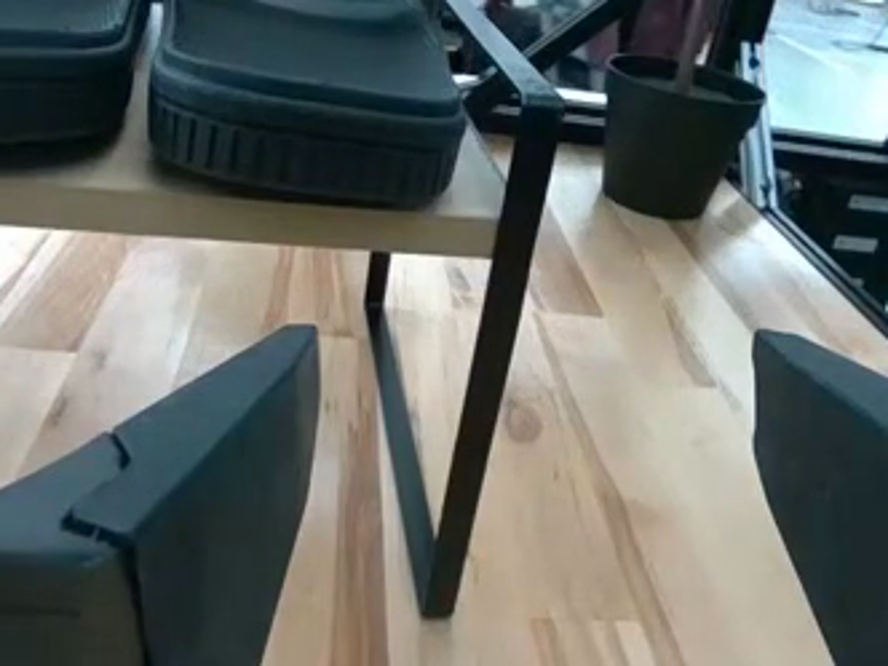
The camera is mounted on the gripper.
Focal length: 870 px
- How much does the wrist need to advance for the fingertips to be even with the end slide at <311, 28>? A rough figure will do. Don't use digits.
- Seventeen centimetres.
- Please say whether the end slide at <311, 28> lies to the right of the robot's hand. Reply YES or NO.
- NO.
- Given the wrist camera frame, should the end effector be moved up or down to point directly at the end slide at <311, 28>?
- Up.
